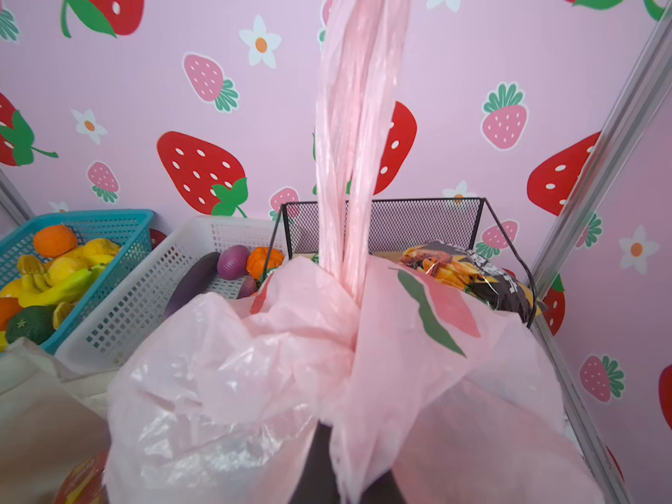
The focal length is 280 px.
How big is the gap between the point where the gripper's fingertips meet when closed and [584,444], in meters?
0.521

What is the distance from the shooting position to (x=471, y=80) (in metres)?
0.414

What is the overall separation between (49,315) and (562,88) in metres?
0.858

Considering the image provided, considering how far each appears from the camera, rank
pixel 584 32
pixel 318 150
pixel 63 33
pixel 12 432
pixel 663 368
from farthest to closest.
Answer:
pixel 63 33 > pixel 584 32 > pixel 663 368 > pixel 12 432 > pixel 318 150

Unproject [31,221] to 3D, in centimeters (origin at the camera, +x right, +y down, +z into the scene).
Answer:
(-65.5, -6.2, 63.4)

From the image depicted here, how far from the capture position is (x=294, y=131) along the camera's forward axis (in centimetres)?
50.7

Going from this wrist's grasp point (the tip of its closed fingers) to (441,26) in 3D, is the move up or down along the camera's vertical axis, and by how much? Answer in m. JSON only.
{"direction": "up", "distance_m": 0.344}

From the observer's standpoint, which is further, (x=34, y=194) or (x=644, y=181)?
(x=34, y=194)

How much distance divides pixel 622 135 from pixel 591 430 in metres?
0.420

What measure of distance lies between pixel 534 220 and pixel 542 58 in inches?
10.47

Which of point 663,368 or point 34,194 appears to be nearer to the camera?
point 663,368

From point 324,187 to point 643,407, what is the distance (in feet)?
1.738

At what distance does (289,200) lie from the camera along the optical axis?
23.42 inches

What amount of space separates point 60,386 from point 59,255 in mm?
496

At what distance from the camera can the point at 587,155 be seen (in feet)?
1.466

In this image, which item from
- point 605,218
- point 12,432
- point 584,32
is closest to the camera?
point 12,432

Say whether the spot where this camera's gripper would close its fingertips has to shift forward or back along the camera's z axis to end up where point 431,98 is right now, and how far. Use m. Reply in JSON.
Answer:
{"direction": "forward", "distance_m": 0.342}

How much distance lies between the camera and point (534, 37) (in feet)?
1.215

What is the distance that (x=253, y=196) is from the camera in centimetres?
60.4

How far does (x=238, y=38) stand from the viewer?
0.434m

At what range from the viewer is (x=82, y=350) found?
425 millimetres

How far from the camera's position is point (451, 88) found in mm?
424

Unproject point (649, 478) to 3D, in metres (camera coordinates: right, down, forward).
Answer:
(0.397, 0.267, 0.346)

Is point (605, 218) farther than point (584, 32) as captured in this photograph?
Yes

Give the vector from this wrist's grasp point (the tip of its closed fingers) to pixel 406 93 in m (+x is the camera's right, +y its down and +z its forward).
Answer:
(0.110, -0.285, 0.344)

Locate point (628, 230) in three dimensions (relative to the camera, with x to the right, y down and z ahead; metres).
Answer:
(0.431, -0.029, 0.395)

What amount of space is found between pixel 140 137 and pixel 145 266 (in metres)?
0.240
